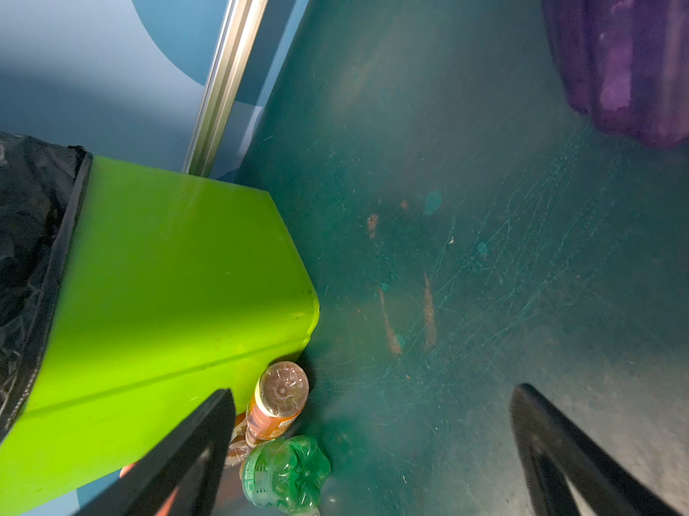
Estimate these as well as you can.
Q: After flipping this image so top swaps with bottom, is the purple ribbed vase on the left or right?
A: Right
Q: Say the purple ribbed vase is blown rightward. Does it drift toward the middle or the edge of the image?
A: The edge
Q: If you pan a magnifier upward starting at the photo's bottom edge, which of the orange-labelled bottle at (278, 402) or the purple ribbed vase does it pass over first?
A: The orange-labelled bottle
Q: If this photo were turned upside down, which would then appear higher in it: the orange-labelled bottle at (278, 402) or the purple ribbed vase?
A: The orange-labelled bottle
Q: Starting at the camera, which would the arm touch after the longer straight move, the purple ribbed vase or the orange-labelled bottle at (278, 402)?
A: The orange-labelled bottle
Q: Would shifting the gripper slightly rightward, as seen by the camera, bring it nearer to the orange-labelled bottle at (278, 402)?
A: No
